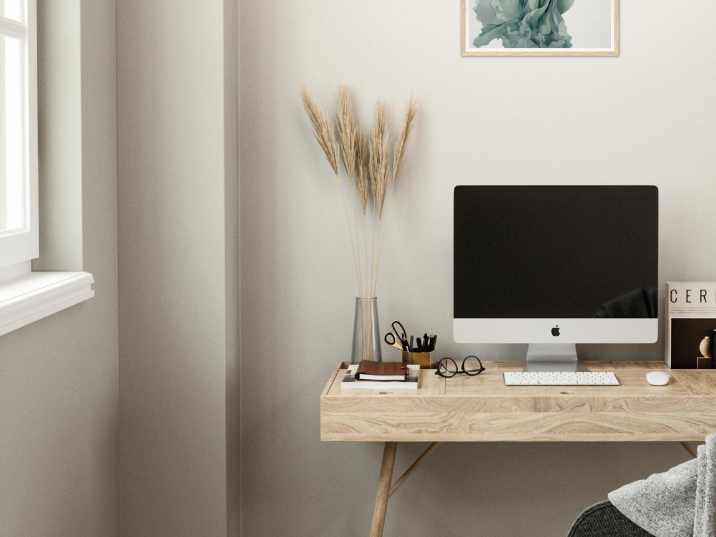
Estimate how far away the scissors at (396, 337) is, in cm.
216.8
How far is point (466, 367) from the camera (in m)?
2.113
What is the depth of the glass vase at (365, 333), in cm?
210.5
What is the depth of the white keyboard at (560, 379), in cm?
197.0
